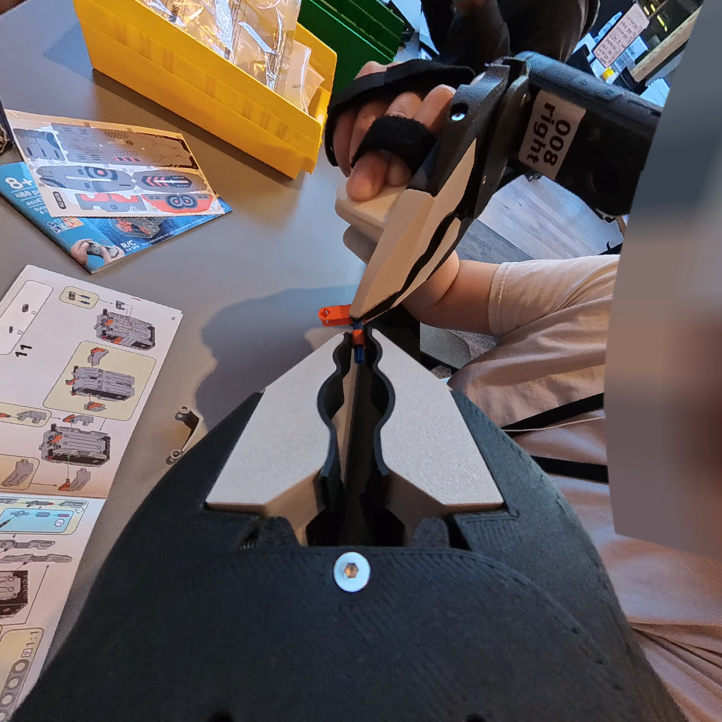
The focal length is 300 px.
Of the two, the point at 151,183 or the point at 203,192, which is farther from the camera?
the point at 203,192

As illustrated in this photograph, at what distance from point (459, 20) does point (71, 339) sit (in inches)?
35.02

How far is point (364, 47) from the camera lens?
20.85 inches

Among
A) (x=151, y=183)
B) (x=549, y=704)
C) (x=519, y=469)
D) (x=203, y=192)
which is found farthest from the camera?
(x=203, y=192)

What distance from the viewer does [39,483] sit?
0.742 ft

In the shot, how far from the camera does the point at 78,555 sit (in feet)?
0.712

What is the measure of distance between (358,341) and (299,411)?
6.5 cm

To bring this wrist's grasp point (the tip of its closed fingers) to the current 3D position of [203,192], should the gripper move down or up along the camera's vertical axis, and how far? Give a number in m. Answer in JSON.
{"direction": "up", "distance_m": 0.204}

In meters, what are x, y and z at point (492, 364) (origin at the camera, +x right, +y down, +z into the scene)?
(0.172, 0.004, 0.398)

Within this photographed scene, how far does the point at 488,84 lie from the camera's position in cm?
13.8

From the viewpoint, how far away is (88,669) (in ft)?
0.135

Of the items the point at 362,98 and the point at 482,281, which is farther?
the point at 482,281

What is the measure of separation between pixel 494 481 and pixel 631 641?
0.029 m

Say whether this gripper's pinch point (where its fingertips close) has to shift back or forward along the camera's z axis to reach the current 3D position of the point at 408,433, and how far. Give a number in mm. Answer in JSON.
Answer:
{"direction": "back", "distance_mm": 72}

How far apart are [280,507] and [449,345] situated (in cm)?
67.6

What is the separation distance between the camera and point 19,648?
19.6cm

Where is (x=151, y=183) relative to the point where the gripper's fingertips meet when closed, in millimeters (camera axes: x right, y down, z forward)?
(-248, -197, 207)

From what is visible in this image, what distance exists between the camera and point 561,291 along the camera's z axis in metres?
0.362

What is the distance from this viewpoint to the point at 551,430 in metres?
0.331

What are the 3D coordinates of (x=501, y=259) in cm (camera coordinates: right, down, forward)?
(110.5, -80.3, 239.0)

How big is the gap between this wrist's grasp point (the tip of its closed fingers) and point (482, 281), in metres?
0.320

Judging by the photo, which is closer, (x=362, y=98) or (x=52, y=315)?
(x=362, y=98)

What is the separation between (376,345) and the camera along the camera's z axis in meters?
0.120

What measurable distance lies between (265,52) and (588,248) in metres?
4.305

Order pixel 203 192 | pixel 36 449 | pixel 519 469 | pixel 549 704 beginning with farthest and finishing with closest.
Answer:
pixel 203 192
pixel 36 449
pixel 519 469
pixel 549 704

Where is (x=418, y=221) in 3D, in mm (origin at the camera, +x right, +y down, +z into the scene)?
(26, -64, 139)

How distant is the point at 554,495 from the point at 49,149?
0.507 metres
